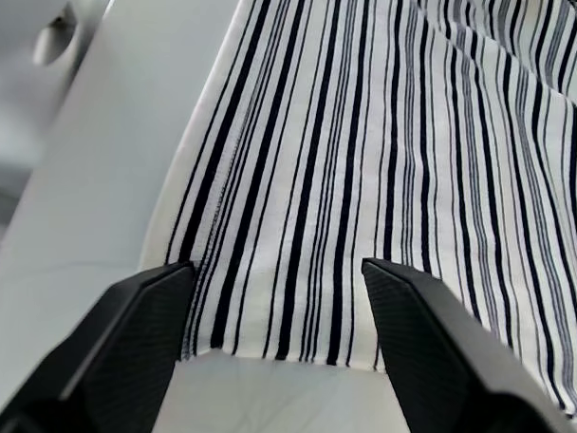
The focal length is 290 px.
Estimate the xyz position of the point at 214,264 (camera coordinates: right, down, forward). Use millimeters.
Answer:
(-26, 17, 100)

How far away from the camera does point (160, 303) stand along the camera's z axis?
76 mm

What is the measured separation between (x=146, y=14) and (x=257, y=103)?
0.06m

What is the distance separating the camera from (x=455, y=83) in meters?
0.18

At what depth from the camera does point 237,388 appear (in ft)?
0.30

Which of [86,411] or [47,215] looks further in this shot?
[47,215]

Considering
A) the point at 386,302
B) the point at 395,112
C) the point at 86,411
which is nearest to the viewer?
the point at 86,411

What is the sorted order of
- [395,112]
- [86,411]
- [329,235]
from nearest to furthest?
[86,411] → [329,235] → [395,112]

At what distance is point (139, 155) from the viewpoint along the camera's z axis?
10.5 centimetres

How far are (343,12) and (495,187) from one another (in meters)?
0.13

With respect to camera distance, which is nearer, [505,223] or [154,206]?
[154,206]

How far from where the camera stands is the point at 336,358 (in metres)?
0.10

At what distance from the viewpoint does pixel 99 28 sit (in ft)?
0.40

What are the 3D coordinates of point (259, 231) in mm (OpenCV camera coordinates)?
(-11, 6, 110)

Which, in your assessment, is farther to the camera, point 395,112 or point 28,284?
point 395,112

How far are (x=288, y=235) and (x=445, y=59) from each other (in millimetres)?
159

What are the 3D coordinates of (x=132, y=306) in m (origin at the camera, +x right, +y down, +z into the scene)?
(-0.035, 0.020, 0.064)

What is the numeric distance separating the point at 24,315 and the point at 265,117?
0.11 meters

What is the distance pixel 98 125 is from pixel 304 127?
0.266ft

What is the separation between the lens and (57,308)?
3.37 inches

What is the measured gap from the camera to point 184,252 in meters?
0.10

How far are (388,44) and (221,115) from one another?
0.12 metres

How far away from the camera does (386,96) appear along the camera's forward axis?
158 mm
